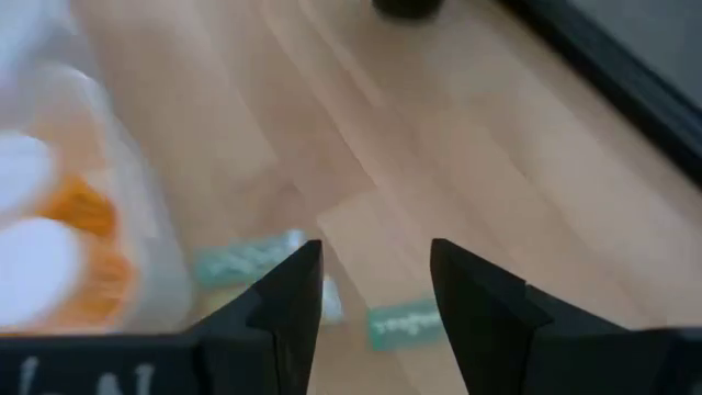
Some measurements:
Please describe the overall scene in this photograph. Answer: The view looks down past two black gripper fingers onto a light brown surface with a plank pattern. Small green items with pale markings lie near the fingers, and a translucent container holding orange and white items is at the left. A dark-edged object occupies the upper right corner, and the image is rather blurry.
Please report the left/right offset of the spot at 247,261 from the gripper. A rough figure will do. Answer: 7 centimetres left
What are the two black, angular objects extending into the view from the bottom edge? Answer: They appear to be the fingers of the gripper that carries the camera.
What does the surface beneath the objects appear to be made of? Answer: Wood or wood-effect material
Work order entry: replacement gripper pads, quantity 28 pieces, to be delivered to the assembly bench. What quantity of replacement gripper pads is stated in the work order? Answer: 28 pieces
